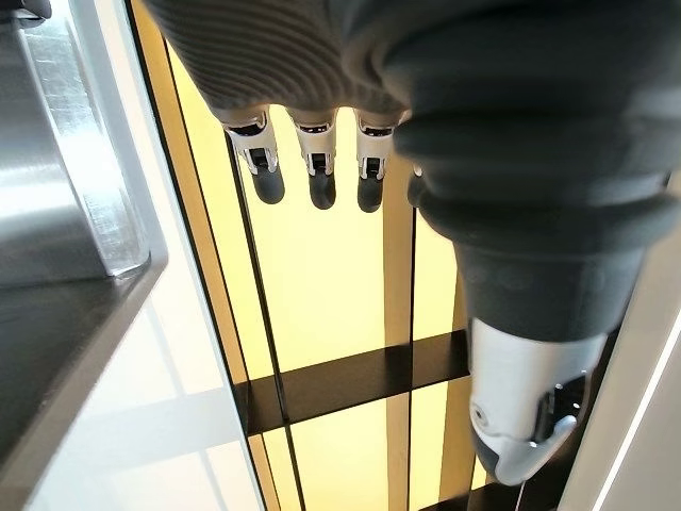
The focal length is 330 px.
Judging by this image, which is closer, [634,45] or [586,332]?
[634,45]

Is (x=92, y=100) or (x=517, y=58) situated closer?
(x=517, y=58)

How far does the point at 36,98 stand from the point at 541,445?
14.73 inches

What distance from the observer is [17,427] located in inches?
5.61

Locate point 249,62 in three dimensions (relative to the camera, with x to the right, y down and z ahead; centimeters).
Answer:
(-2.2, -4.7, 7.4)

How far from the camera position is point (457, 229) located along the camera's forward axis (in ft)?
0.20

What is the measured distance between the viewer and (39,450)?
138mm

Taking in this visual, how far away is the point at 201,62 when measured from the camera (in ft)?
0.25

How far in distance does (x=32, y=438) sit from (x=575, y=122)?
0.21m

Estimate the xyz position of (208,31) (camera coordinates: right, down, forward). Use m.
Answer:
(-0.028, -0.049, 0.067)

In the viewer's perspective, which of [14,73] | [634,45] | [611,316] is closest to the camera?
[634,45]

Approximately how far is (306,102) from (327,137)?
71 mm

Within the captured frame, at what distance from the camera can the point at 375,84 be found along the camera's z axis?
2.50 inches

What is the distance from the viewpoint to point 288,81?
8.0cm

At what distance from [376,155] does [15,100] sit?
0.953 feet

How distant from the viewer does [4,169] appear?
0.26 meters

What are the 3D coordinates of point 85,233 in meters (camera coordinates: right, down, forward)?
(-0.235, -0.037, 0.299)

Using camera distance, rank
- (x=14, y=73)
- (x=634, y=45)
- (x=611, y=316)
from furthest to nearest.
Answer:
(x=14, y=73) > (x=611, y=316) > (x=634, y=45)

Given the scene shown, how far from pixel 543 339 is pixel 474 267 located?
0.02 meters

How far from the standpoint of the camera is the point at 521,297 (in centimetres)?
6.0

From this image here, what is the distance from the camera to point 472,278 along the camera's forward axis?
6.5 cm

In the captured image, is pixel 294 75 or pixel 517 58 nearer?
pixel 517 58

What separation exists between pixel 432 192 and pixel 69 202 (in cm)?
33.8
